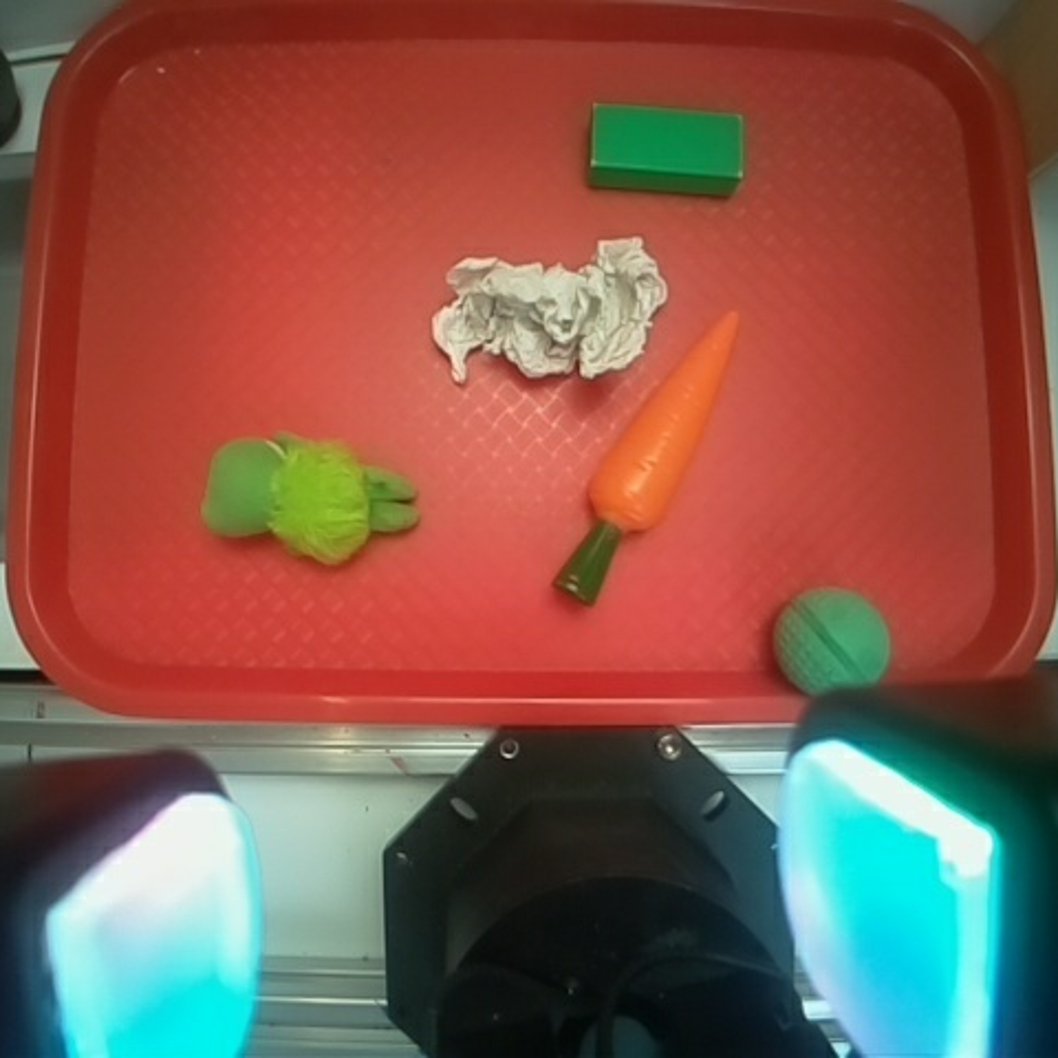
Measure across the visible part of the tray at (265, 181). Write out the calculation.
True size: about 40.7 cm
Opposite edges: (20, 362), (1041, 362)
Apparent size = 1041 - 20 = 1021 px
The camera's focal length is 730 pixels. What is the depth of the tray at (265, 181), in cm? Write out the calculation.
Distance from the camera = focal length * true size / apparent size = 730 * 40.7 / 1021 = 29.1 cm
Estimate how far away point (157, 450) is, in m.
0.285
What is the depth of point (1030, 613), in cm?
27.7
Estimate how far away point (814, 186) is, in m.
0.296
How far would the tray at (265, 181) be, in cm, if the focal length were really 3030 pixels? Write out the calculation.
Distance from the camera = focal length * true size / apparent size = 3030 * 40.7 / 1021 = 120.8 cm
